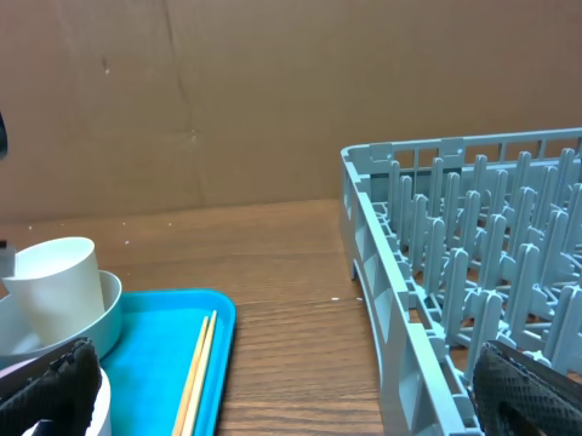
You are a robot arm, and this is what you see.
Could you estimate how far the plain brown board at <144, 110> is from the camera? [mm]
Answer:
It's about 566 mm away.
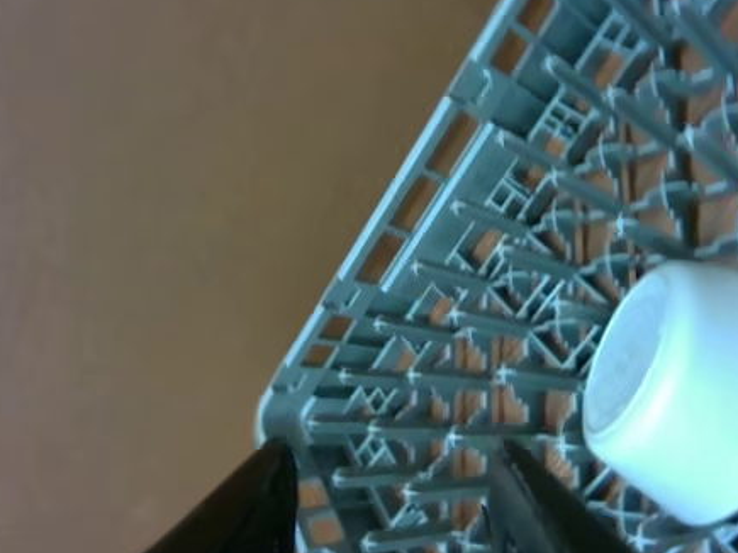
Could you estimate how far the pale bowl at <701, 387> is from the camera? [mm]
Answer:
It's about 226 mm away.
